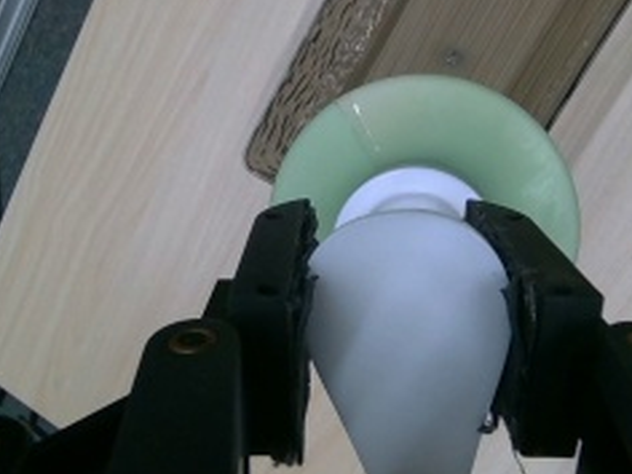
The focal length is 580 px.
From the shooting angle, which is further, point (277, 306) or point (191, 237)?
point (191, 237)

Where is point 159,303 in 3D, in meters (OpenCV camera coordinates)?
(-0.130, 0.055, 0.490)

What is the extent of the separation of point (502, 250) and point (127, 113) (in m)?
0.432

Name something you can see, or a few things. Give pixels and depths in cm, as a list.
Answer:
- wooden table [119,167]: 48.1 cm

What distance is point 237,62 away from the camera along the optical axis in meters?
0.442

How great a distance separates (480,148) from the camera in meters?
0.148

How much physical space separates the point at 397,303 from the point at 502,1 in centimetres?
36.0

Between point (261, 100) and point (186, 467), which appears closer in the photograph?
point (186, 467)

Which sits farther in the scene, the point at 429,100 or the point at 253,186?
the point at 253,186

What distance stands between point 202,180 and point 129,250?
0.292ft

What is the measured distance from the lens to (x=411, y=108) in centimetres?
15.1

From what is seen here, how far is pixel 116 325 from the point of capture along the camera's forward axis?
0.503 meters

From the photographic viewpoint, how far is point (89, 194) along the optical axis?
0.492m

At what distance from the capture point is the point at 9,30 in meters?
1.208

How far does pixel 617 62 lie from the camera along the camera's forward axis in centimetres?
37.5

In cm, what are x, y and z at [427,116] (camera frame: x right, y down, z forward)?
(2.9, -3.2, 15.0)

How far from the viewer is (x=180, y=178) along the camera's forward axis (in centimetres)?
46.9

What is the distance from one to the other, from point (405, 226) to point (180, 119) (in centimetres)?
39.7
